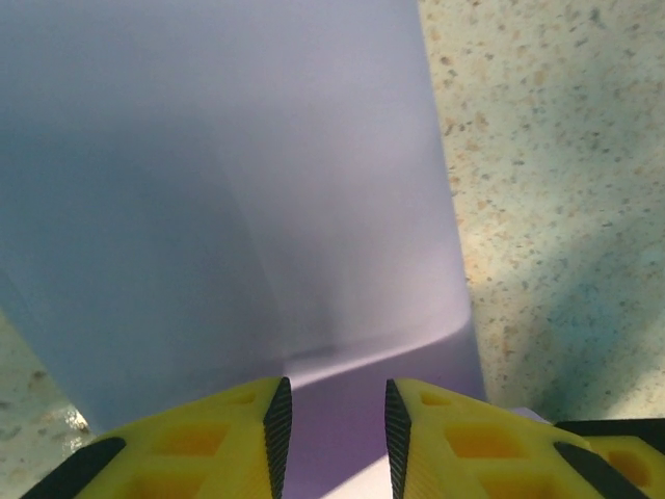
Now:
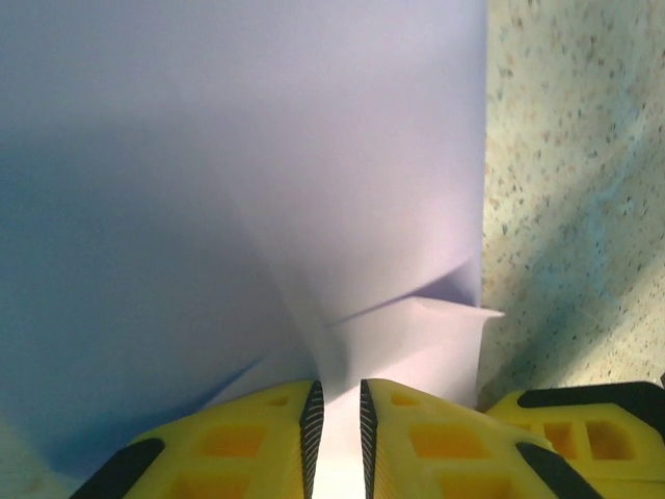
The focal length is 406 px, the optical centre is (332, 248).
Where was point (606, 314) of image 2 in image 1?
[642, 372]
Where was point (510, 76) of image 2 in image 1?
[522, 165]
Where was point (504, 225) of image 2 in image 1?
[524, 281]
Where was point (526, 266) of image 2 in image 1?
[548, 319]
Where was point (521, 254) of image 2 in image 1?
[542, 307]
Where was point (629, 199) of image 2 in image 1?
[652, 263]
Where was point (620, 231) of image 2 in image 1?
[647, 292]
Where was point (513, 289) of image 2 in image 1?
[537, 339]
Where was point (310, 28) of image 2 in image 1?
[367, 141]
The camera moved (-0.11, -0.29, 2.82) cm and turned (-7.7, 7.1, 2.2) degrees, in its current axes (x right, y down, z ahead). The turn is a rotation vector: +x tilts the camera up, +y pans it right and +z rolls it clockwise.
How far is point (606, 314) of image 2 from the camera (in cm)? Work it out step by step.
Match in image 1: (642, 372)
Lens distortion: small
With the camera's turn undone = (642, 372) rotated by (7.7, -7.1, -2.2) degrees = (565, 297)
Disparity in x = 565 - 606 = -41 px
Pixels from centre = 565 - 332 = 233 px
Depth = (focal length * move right - pixels from centre * move ahead) / disparity = (406 * (-0.11) - 233 * 2.82) / (-41) = (-44.66 - 657.06) / (-41) = -701.72 / (-41) = 17.1 cm
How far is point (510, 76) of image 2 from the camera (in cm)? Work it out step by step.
Match in image 1: (522, 165)
Lens distortion: small
With the camera's turn undone = (522, 165) rotated by (7.7, -7.1, -2.2) degrees = (465, 105)
Disparity in x = 465 - 510 = -45 px
Pixels from centre = 465 - 332 = 133 px
Depth = (focal length * move right - pixels from centre * move ahead) / disparity = (406 * (-0.11) - 133 * 2.82) / (-45) = (-44.66 - 375.06) / (-45) = -419.72 / (-45) = 9.3 cm
